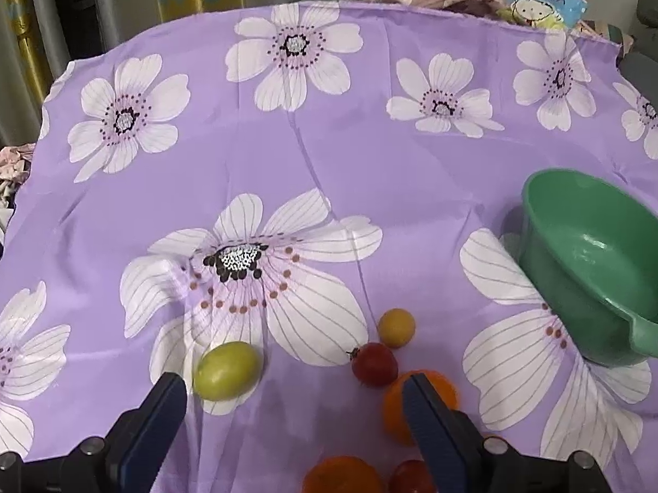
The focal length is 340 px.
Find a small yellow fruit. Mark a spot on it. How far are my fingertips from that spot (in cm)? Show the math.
Where the fingertips would meet: pixel (298, 377), depth ≈ 13.1 cm
Small yellow fruit: pixel (397, 328), depth ≈ 22.4 cm
Forward = object depth − fingertip depth = 22.4 − 13.1 = 9.3 cm
Right of the fingertips ≈ 6.9 cm
Down from the fingertips ≈ -0.8 cm
Straight-line distance = √(forward² + right² + down²) = √(9.3² + 6.9² + (-0.8)²) = 11.6 cm
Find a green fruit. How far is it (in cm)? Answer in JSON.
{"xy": [227, 370], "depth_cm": 20.4}
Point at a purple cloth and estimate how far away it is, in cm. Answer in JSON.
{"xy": [352, 162], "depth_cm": 40.7}
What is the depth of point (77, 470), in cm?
5.7
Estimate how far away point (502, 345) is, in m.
0.209
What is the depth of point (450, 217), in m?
0.281
